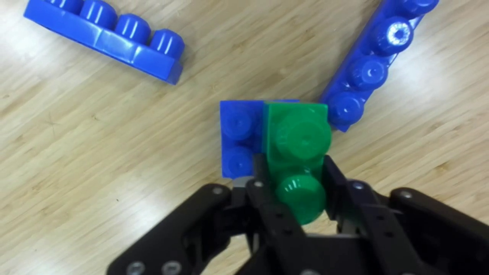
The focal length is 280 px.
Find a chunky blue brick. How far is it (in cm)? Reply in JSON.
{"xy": [237, 141], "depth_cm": 21.2}
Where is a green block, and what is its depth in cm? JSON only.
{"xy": [304, 133], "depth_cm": 13.8}
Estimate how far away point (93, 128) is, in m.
0.268
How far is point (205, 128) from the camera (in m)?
0.262
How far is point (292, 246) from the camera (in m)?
0.081
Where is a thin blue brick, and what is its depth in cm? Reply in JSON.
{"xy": [362, 73], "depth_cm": 20.7}
